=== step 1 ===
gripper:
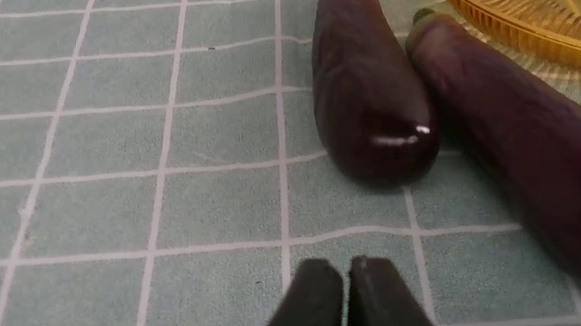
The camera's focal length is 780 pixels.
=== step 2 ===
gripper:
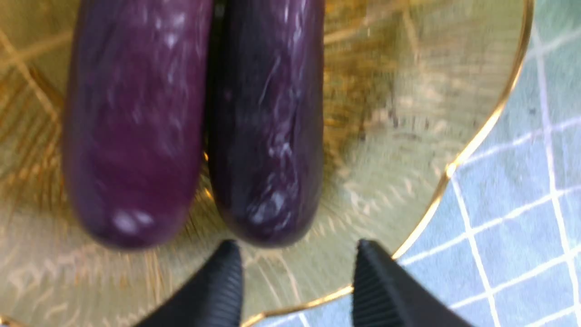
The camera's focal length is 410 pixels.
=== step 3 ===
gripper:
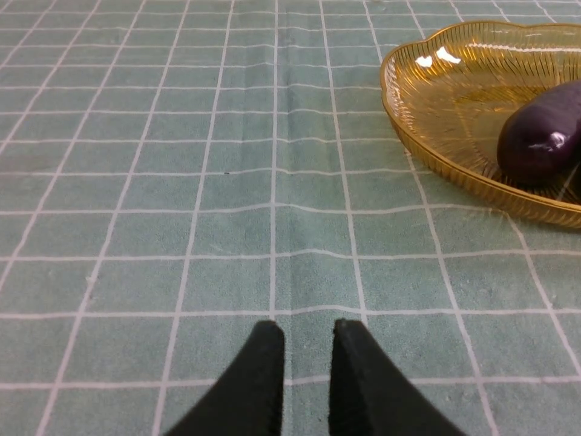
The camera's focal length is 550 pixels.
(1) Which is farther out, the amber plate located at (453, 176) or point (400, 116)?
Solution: point (400, 116)
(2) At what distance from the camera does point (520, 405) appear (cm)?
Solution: 23.3
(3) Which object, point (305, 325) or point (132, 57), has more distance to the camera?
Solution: point (132, 57)
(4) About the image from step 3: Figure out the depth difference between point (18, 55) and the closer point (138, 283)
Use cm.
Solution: 18.9
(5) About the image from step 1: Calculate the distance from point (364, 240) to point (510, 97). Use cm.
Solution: 7.0
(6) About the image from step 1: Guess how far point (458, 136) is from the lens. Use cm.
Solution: 28.2
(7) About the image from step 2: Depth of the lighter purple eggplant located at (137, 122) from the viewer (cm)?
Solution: 11.3
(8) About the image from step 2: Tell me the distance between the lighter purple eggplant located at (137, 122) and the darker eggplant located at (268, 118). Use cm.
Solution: 3.8
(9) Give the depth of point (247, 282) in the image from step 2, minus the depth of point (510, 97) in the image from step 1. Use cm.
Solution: -6.6
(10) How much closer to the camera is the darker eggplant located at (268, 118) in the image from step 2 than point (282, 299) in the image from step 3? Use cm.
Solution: 14.7
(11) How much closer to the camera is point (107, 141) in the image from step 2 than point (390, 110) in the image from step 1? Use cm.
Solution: 14.5
